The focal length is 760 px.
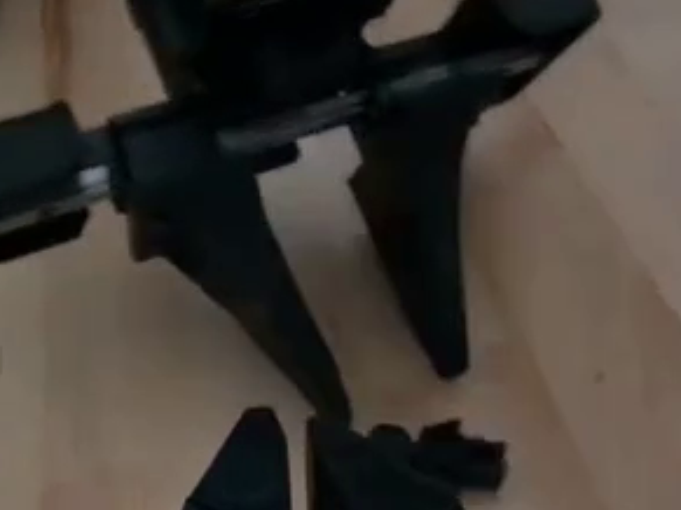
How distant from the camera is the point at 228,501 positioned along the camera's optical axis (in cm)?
7.4

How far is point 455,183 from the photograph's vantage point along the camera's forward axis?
0.218 m

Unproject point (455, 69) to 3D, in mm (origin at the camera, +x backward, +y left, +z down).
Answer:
(-219, -31, -51)

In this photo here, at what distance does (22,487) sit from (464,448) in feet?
0.378

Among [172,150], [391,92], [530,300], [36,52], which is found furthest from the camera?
[36,52]

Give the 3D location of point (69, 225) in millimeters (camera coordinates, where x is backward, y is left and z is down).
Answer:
(-192, 71, -8)

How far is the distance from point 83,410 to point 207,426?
3.6cm

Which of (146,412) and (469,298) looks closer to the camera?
(146,412)

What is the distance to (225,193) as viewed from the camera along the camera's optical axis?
0.191 meters

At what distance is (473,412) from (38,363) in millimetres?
126

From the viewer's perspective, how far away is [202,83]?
200 mm

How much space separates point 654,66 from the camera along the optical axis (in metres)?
0.316

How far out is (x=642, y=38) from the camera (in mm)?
331

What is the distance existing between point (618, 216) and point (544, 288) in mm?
43

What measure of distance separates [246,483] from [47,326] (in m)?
0.167

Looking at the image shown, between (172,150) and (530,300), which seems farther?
(530,300)

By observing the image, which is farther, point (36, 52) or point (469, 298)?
point (36, 52)

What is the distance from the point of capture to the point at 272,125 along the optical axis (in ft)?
0.672

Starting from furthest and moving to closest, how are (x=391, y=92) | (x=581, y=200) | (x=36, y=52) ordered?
(x=36, y=52) → (x=581, y=200) → (x=391, y=92)

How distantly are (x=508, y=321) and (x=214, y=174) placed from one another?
0.097 meters

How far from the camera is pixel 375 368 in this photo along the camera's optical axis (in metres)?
0.215

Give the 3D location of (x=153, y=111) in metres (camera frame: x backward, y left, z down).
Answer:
(-0.197, 0.049, -0.037)

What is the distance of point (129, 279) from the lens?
23.9 centimetres
